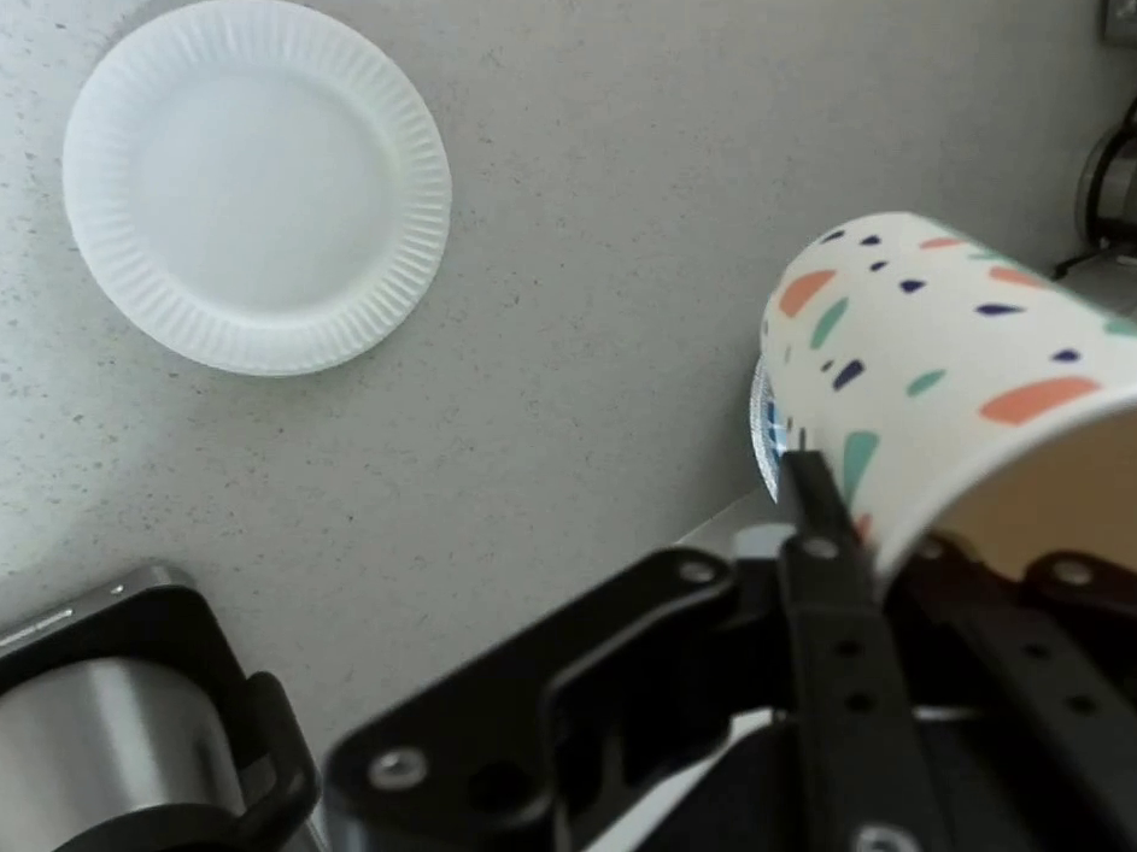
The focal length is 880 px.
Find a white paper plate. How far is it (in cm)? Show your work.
Pixel: (259, 189)
Edges: (91, 276), (421, 97)
Span in pixels = √((421 − 91)² + (276 − 97)²) = 375 px
Actual span ≈ 23.0 cm
Distance = focal length × actual span ÷ span in pixels = 880 × 23.0 ÷ 375 = 54.0 cm
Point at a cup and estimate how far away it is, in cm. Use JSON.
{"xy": [942, 322], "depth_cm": 15.2}
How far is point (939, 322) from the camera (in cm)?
15.3
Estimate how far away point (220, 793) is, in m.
0.495
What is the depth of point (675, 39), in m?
0.711
